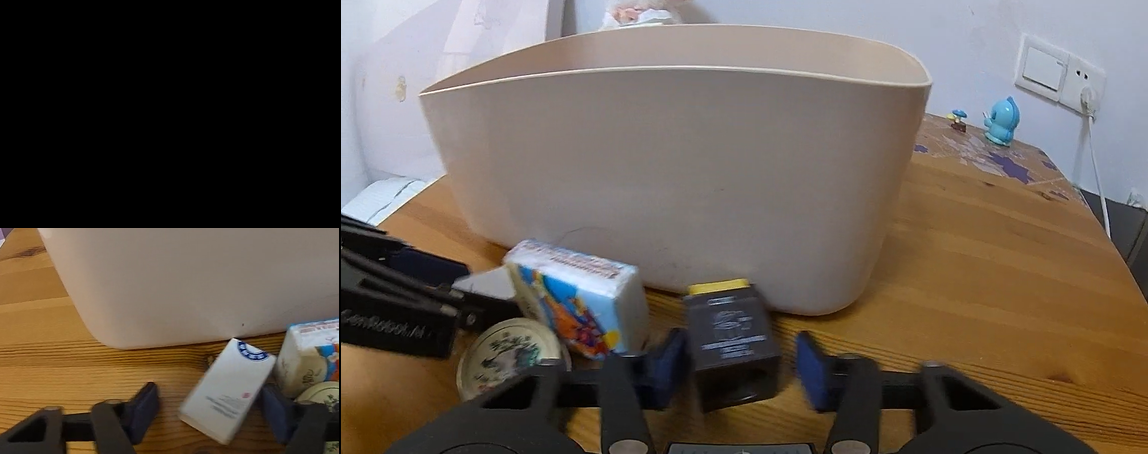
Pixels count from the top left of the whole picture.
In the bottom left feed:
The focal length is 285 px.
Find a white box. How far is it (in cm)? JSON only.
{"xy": [227, 396], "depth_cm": 14.5}
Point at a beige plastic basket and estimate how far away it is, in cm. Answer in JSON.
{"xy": [248, 255], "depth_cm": 12.4}
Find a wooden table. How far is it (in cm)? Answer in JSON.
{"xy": [13, 316], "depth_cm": 20.5}
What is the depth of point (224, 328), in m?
0.171
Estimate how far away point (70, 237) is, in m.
0.103
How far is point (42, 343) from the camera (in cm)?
18.8
